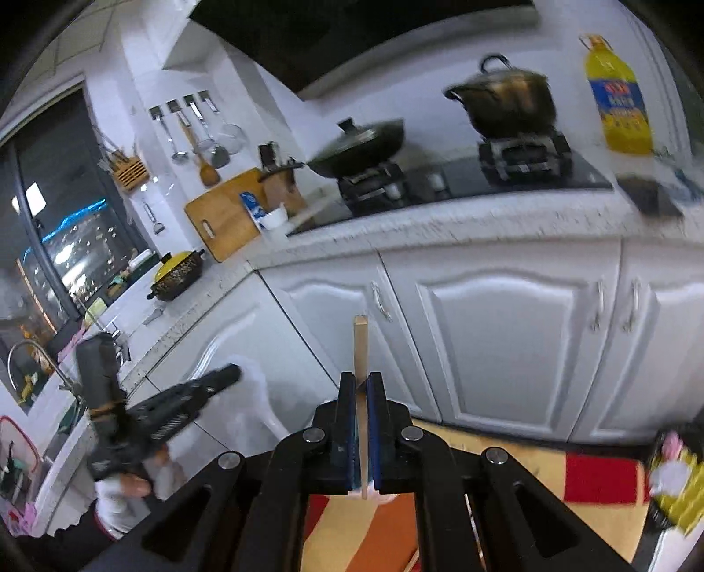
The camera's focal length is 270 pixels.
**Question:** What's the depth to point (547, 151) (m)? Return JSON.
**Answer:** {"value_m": 0.420}

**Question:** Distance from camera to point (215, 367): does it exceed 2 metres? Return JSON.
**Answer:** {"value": false}

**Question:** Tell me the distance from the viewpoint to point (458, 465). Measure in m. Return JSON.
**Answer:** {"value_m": 0.069}

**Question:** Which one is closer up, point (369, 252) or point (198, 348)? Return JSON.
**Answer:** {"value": "point (369, 252)"}

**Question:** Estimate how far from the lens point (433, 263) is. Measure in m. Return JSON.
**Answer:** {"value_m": 0.471}

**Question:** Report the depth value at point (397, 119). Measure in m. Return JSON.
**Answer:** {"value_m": 0.599}

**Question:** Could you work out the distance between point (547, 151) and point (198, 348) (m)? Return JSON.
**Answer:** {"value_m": 1.026}

